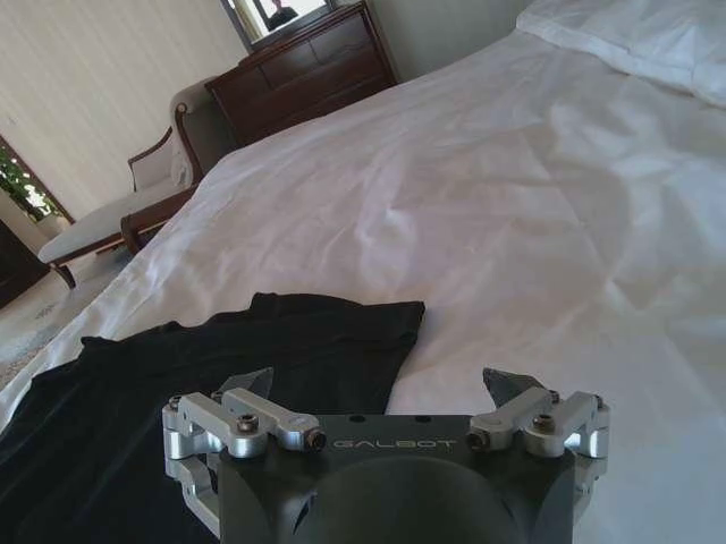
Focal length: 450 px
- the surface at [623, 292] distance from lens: 13.4 inches
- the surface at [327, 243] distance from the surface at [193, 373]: 9.9 inches
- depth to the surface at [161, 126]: 142.5 inches
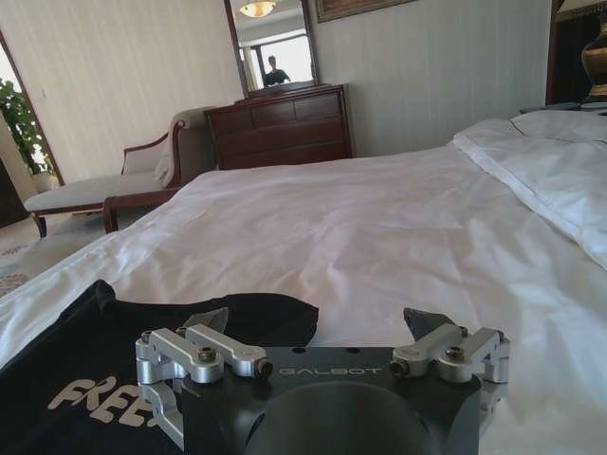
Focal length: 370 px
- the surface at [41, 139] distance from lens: 161.4 inches
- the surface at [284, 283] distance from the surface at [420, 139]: 118.5 inches
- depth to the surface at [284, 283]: 25.0 inches
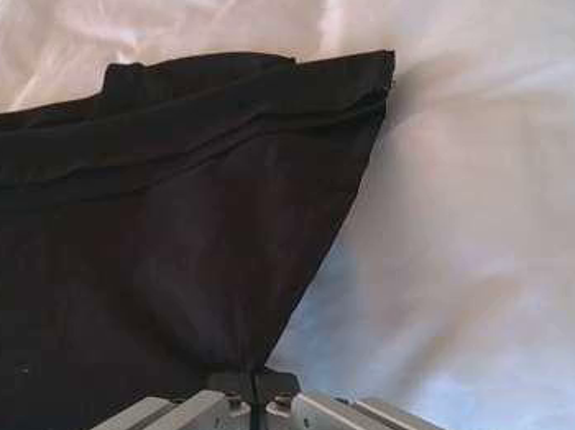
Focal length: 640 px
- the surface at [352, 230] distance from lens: 12.6 inches
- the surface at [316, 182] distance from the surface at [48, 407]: 6.5 inches
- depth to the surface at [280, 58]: 16.8 inches
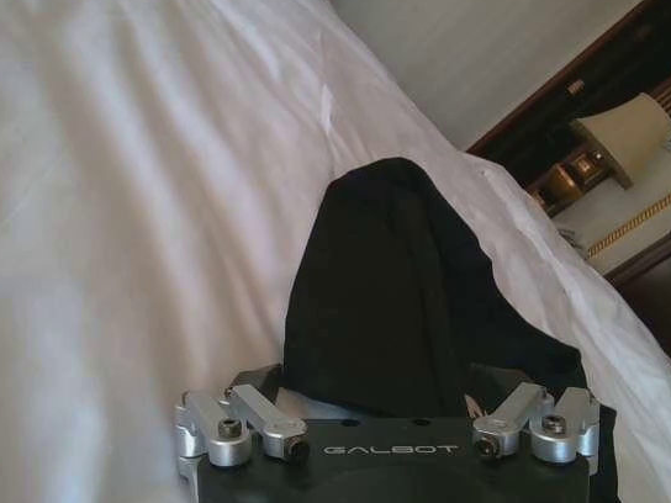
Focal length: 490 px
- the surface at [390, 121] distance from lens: 31.3 inches
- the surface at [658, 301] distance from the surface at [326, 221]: 83.6 inches
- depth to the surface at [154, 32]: 14.0 inches
